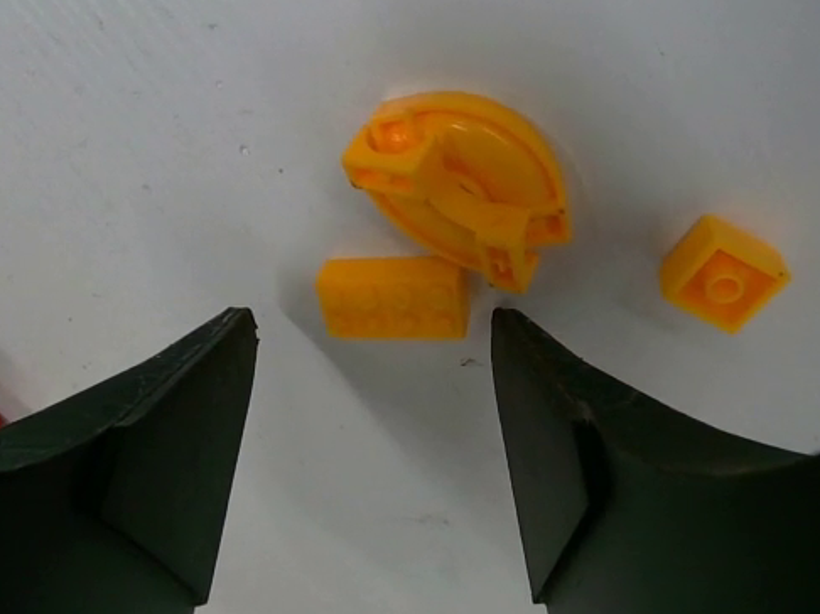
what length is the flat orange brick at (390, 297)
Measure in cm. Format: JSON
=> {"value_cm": 3.4}
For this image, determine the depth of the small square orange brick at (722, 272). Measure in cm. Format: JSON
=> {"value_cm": 12.0}
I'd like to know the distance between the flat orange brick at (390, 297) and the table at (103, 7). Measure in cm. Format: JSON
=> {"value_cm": 8.3}
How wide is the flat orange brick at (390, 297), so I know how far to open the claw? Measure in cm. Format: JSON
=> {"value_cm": 1.8}
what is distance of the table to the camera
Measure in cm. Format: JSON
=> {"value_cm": 13.1}
